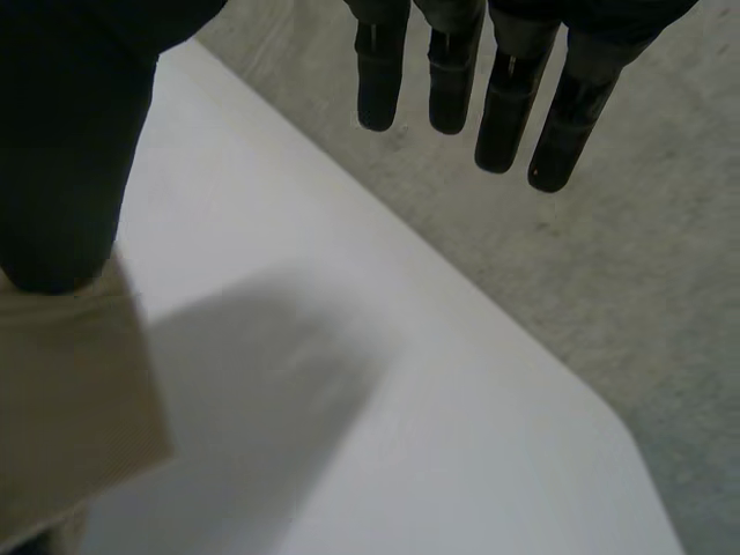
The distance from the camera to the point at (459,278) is 55.1cm.
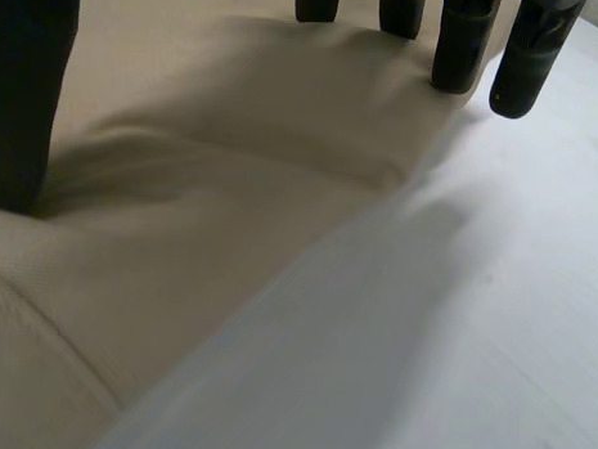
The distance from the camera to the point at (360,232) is 30.4cm.
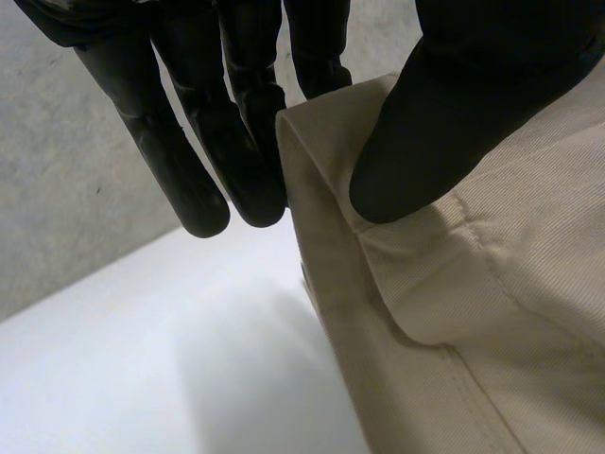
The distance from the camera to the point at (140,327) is 39.4cm.
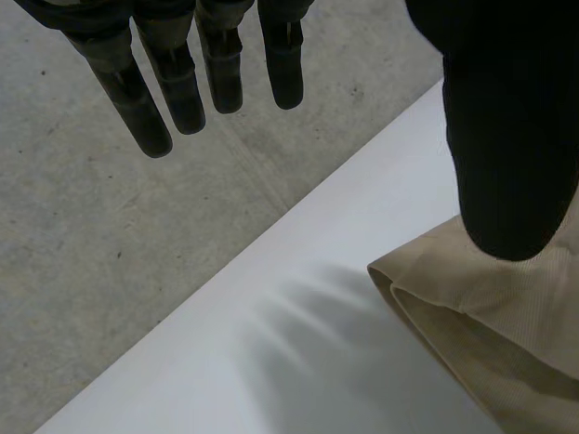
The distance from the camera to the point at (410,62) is 61.9cm.
